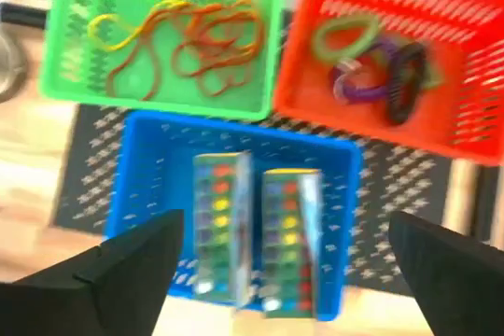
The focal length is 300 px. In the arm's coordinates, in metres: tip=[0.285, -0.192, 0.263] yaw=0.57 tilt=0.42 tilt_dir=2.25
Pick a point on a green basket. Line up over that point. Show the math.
Green basket: at (80, 64)
Where the gripper would land: (289, 212)
Error right in the picture ≈ -0.151 m
Error up in the picture ≈ 0.102 m
Picture right, in the arm's axes = (cos(yaw), sin(yaw)) = (cos(0.57), sin(0.57)) = (0.842, 0.540)
Picture up, in the arm's axes = (-sin(yaw), cos(yaw)) = (-0.540, 0.842)
Move = error right · picture right + error up · picture up = -0.151 · (0.842, 0.540) + 0.102 · (-0.540, 0.842) = (-0.182, 0.004) m
Target = tip + move = (0.285, -0.192) + (-0.182, 0.004) = (0.103, -0.188) m
Length of the move = √((-0.182)² + 0.004²) = 0.182 m
Lined up before the move (within 0.02 m)? 0.182 ≥ 0.02, so no
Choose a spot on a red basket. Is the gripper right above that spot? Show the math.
Red basket: at (478, 32)
Where the gripper would land: (289, 212)
Error right in the picture ≈ 0.148 m
Error up in the picture ≈ 0.131 m
Picture right, in the arm's axes = (cos(yaw), sin(yaw)) = (cos(0.57), sin(0.57)) = (0.842, 0.540)
Picture up, in the arm's axes = (-sin(yaw), cos(yaw)) = (-0.540, 0.842)
Move = error right · picture right + error up · picture up = 0.148 · (0.842, 0.540) + 0.131 · (-0.540, 0.842) = (0.054, 0.190) m
Target = tip + move = (0.285, -0.192) + (0.054, 0.190) = (0.339, -0.002) m
Length of the move = √(0.054² + 0.190²) = 0.198 m
Lined up (within 0.02 m)? 0.198 ≥ 0.02, so no
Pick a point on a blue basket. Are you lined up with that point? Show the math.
Blue basket: at (167, 138)
Where the gripper would land: (289, 212)
Error right in the picture ≈ -0.089 m
Error up in the picture ≈ 0.049 m
Picture right, in the arm's axes = (cos(yaw), sin(yaw)) = (cos(0.57), sin(0.57)) = (0.842, 0.540)
Picture up, in the arm's axes = (-sin(yaw), cos(yaw)) = (-0.540, 0.842)
Move = error right · picture right + error up · picture up = -0.089 · (0.842, 0.540) + 0.049 · (-0.540, 0.842) = (-0.101, -0.007) m
Target = tip + move = (0.285, -0.192) + (-0.101, -0.007) = (0.184, -0.199) m
Length of the move = √((-0.101)² + (-0.007)²) = 0.101 m
Lined up (within 0.02 m)? 0.101 ≥ 0.02, so no
